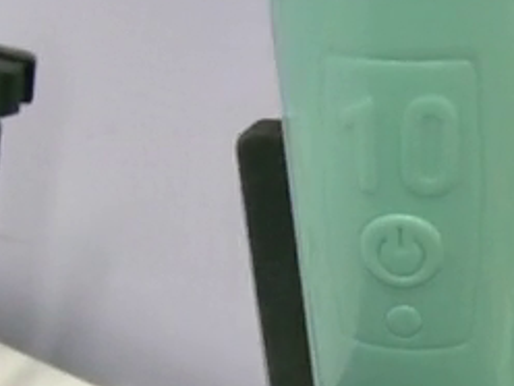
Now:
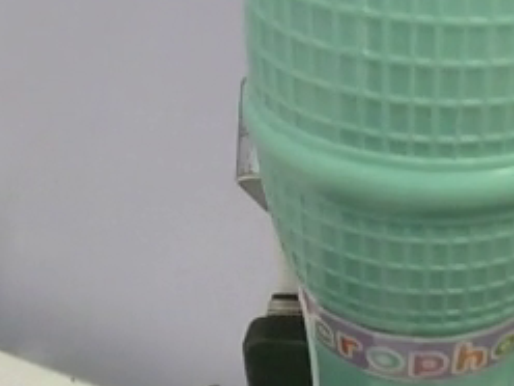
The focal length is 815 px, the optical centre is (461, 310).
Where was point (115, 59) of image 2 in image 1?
[207, 95]
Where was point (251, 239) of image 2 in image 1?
hidden
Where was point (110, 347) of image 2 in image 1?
out of view
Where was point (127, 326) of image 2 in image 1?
[216, 365]
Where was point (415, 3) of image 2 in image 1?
out of view
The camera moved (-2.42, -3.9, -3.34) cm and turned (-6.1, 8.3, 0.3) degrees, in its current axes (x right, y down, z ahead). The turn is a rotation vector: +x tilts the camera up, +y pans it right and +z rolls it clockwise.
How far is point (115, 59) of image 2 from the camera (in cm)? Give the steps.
Same point in image 1: (207, 95)
Lens distortion: small
Corrected for the turn = (207, 95) rotated by (6.1, -8.3, -0.3) degrees = (57, -15)
Parallax in y = -15 - 59 = -74 px
Pixels from centre = -15 - 310 = -325 px
Depth = (focal length * move down - pixels from centre * move ahead) / parallax = (815 * (-3.9) - (-325) * (-3.34)) / (-74) = (-3178.5 - 1085.5) / (-74) = -4264 / (-74) = 57.6 cm
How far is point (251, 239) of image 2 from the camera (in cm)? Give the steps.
Same point in image 1: hidden, so can't triangulate
Depth by eye: about 66.6 cm
